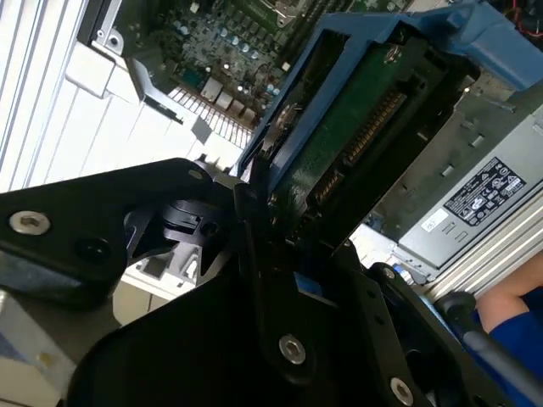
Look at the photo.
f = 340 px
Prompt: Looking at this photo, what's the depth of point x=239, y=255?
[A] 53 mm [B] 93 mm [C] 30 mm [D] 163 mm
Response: [B]

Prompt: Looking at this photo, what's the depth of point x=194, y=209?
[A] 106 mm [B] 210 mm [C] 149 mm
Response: [A]

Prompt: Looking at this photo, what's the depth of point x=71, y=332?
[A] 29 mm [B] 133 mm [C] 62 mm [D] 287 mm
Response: [C]

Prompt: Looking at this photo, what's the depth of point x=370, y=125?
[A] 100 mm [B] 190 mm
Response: [A]

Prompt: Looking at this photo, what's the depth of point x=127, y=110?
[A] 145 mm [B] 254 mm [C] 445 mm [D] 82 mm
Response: [C]

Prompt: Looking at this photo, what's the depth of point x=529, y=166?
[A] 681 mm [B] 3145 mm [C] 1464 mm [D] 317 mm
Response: [D]

